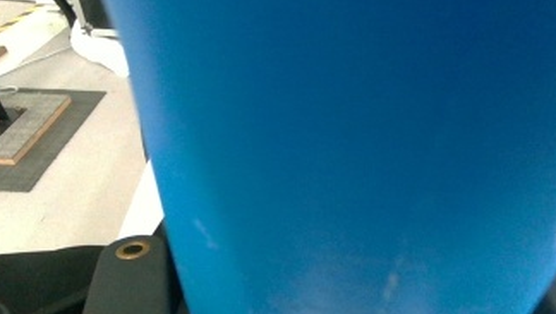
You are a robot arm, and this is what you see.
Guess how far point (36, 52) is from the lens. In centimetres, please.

189.6 centimetres.

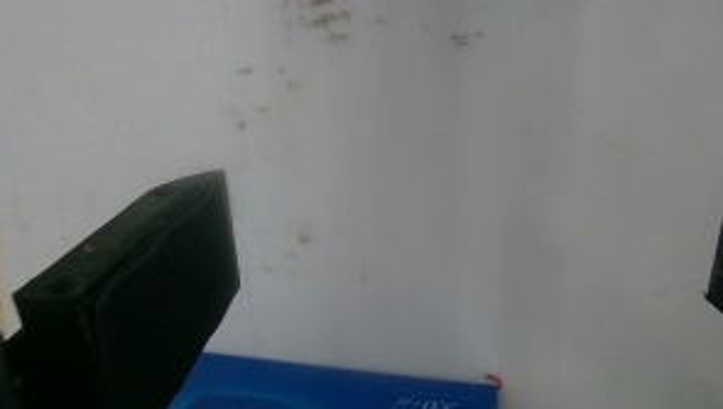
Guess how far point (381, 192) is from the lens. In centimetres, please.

29.8 centimetres.

